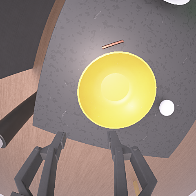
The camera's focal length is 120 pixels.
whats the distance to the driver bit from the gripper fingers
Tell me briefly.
About 19.5 centimetres from the driver bit.
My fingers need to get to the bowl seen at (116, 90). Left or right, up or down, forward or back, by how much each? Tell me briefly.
That's 6.3 centimetres to the right, 0.5 centimetres up and 15.6 centimetres forward.
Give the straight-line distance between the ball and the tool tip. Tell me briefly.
Around 22.5 centimetres, I'd say.
